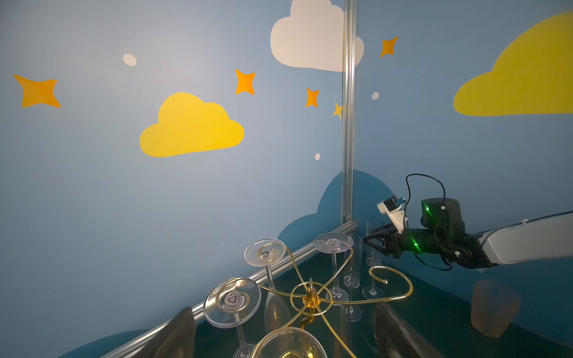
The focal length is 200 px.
- The translucent cup at pixel <496, 302> — real length? In m, please.
- 0.127 m.
- What's the z-distance of the translucent cup at pixel <496, 302> from the camera? In m, please.
- 0.479 m.
